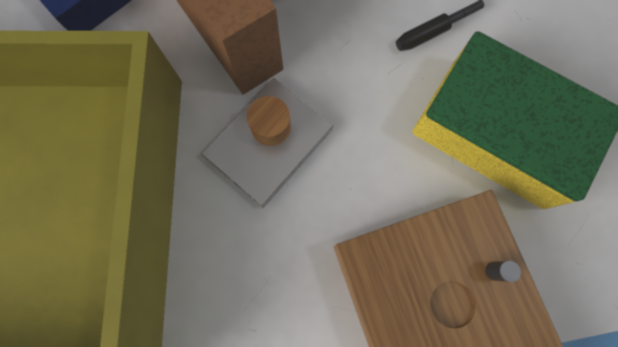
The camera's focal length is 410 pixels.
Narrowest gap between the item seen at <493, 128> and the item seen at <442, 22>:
2.0 cm
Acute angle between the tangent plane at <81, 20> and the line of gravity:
0 deg
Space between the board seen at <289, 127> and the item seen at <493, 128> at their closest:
5.2 cm
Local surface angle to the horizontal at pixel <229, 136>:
0 deg
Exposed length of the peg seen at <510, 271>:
1.8 cm
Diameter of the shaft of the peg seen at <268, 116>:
2.6 cm
